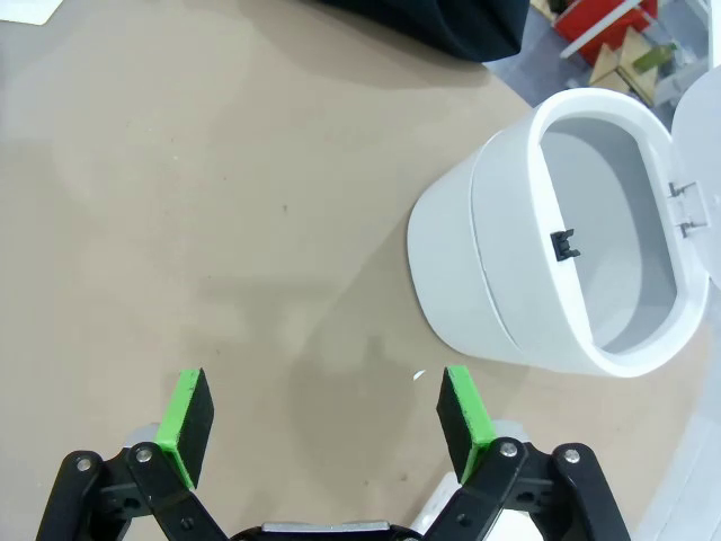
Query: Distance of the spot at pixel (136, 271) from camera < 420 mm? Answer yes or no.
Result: Yes.
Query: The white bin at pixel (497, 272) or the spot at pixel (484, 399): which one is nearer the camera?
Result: That would be the white bin at pixel (497, 272).
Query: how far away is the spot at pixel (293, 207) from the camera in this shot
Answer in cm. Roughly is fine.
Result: It's roughly 25 cm from the lens.
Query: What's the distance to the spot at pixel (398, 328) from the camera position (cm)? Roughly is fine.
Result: Around 26 cm.
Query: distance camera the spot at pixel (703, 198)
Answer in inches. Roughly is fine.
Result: It's about 6 in away.
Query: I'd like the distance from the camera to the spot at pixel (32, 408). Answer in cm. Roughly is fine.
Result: About 19 cm from the camera.
